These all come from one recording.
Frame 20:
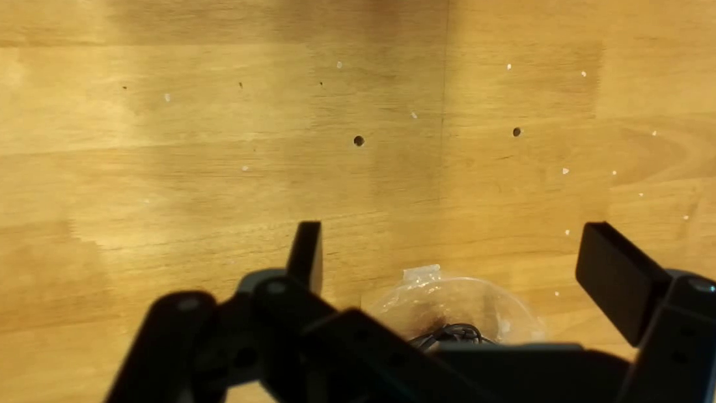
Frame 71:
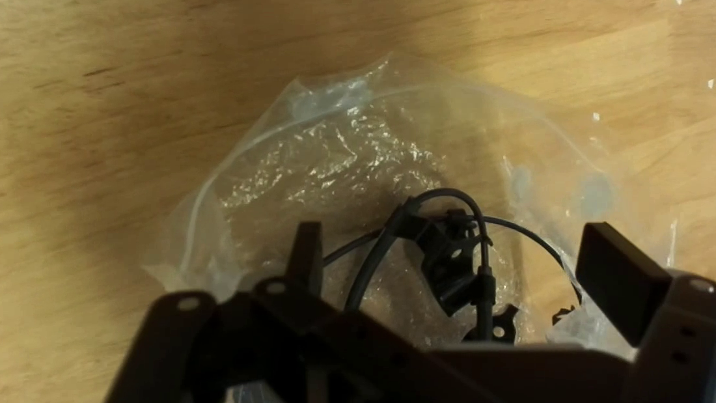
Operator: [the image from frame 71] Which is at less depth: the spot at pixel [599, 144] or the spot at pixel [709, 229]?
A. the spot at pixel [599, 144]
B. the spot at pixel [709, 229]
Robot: A
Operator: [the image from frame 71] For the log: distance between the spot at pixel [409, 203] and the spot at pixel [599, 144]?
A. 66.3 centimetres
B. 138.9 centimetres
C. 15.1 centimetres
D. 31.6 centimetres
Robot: C
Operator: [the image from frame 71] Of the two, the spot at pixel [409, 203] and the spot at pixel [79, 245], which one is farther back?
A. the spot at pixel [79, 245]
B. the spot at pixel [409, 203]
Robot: B
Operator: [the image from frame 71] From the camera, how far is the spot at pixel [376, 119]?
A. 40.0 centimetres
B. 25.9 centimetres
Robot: B
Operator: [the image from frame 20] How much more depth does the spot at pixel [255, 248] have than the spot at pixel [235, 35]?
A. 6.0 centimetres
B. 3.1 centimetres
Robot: A
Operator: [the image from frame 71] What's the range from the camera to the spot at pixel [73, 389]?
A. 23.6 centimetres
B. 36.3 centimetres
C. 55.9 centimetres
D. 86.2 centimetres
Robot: A
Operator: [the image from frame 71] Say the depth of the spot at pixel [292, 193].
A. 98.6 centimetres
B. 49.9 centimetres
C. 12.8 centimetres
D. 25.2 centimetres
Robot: D
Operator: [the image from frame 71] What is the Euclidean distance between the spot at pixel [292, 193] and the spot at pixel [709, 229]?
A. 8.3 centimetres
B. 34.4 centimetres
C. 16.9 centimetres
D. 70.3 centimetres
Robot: B
